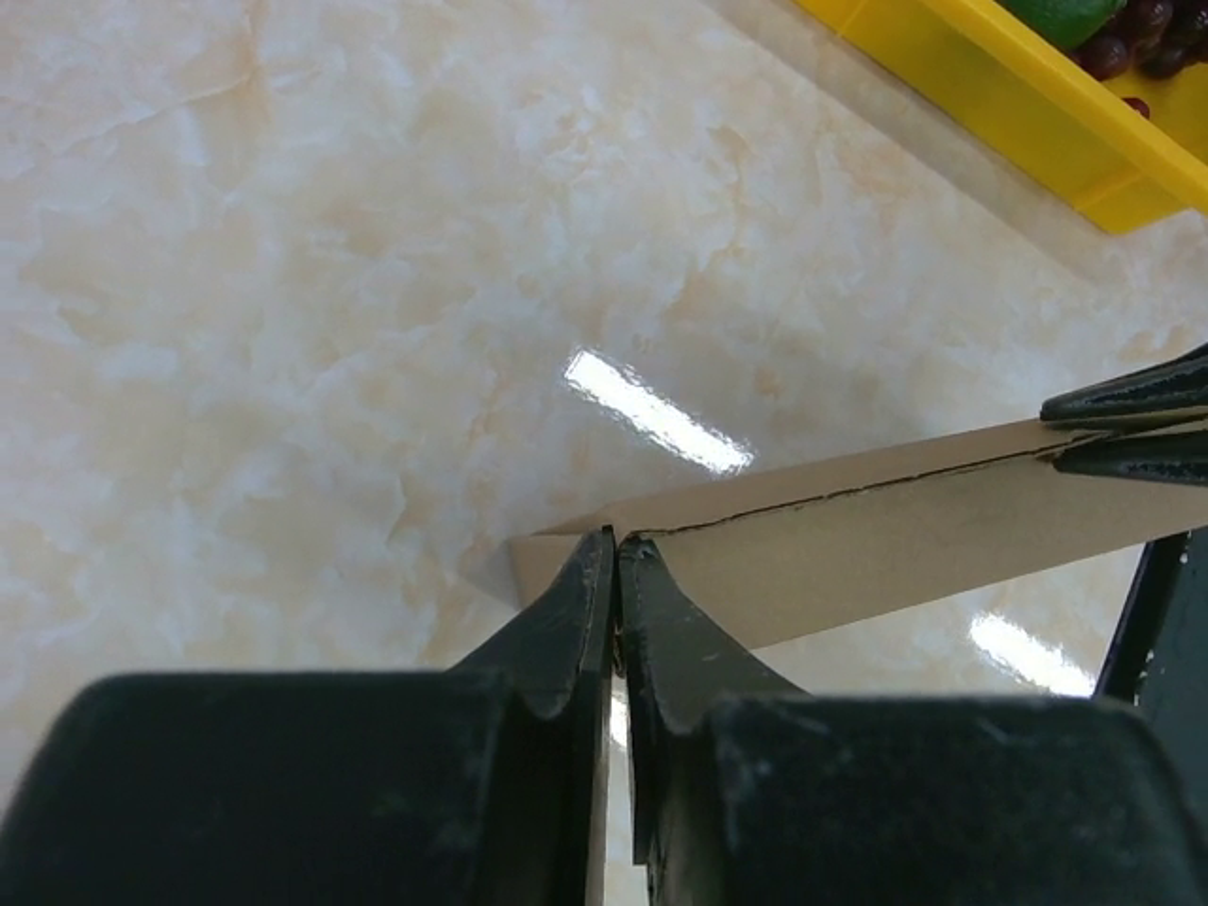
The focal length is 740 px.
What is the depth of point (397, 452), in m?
0.276
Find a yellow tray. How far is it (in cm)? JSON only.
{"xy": [1125, 170], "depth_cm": 33.7}
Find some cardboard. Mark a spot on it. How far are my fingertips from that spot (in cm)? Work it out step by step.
Where the fingertips would meet: at (618, 549), depth ~ 14.9 cm
Cardboard: at (795, 552), depth ~ 16.3 cm
Ahead = object depth - fingertip depth = 16.3 - 14.9 = 1.4 cm
Right of the fingertips ~ 3.9 cm
Down from the fingertips ~ 0.3 cm
Distance = sqrt(ahead**2 + right**2 + down**2) = sqrt(1.4**2 + 3.9**2 + 0.3**2) = 4.2 cm
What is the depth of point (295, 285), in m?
0.276
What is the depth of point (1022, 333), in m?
0.360
